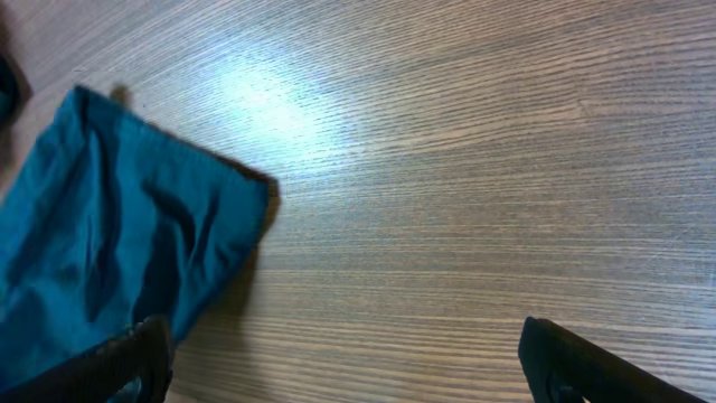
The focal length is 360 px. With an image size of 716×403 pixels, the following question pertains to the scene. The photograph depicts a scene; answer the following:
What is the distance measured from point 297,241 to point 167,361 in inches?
8.17

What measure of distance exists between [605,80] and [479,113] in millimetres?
65

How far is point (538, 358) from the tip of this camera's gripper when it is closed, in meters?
0.046

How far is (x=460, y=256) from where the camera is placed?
9.64 inches

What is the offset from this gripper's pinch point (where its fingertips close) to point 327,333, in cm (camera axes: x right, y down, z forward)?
(-2.3, 7.8, 21.4)

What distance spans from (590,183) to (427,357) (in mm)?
166

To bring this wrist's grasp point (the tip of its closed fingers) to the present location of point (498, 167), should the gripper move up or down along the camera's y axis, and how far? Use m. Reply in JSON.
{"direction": "up", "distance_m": 0.055}

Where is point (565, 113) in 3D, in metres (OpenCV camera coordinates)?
(0.117, -0.049, 0.200)

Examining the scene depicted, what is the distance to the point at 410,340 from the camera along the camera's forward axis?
0.276 metres

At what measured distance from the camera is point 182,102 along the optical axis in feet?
1.040

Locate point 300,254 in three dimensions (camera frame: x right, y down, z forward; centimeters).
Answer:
(-4.5, 4.4, 30.2)

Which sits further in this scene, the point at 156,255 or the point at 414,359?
the point at 156,255

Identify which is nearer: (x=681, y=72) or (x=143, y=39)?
(x=681, y=72)

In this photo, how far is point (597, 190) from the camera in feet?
0.663

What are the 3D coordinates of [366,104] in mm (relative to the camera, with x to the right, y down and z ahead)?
(8, -66, 247)

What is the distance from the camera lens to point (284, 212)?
0.298m

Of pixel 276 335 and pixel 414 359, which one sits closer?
pixel 414 359

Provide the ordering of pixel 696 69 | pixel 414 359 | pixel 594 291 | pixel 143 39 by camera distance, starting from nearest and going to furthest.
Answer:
pixel 696 69, pixel 594 291, pixel 414 359, pixel 143 39

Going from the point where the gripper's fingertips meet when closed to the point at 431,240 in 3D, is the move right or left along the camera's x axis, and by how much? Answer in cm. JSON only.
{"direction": "right", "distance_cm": 5.3}

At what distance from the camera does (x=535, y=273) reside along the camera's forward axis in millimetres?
227

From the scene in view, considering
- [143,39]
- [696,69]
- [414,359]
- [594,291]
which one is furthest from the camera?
[143,39]

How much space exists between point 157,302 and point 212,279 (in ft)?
0.209

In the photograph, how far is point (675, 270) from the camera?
19.5cm

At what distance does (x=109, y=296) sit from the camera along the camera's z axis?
13.83 inches

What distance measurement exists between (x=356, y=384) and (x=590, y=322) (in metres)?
0.188

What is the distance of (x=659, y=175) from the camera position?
0.619 feet

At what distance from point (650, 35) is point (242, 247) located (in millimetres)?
308
